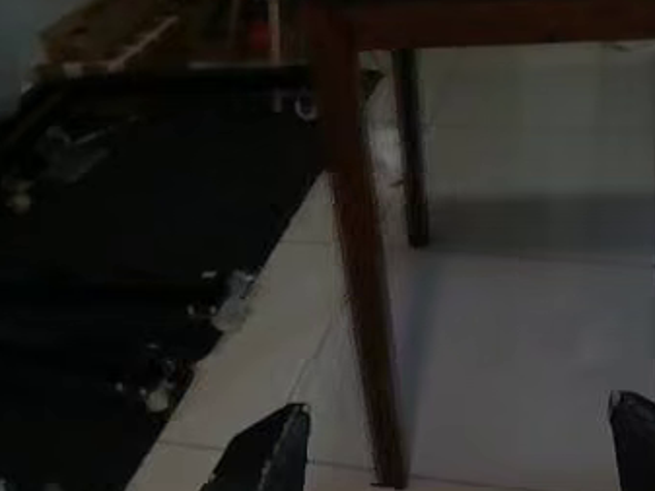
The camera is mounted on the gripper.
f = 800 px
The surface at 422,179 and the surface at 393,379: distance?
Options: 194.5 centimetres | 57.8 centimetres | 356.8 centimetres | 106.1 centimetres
57.8 centimetres
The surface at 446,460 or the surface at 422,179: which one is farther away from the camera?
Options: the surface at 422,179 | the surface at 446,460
the surface at 422,179
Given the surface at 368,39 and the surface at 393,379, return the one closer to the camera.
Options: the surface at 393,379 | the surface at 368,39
the surface at 368,39
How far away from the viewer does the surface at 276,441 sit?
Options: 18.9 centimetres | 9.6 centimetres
9.6 centimetres
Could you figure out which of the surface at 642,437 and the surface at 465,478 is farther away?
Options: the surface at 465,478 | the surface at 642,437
the surface at 465,478
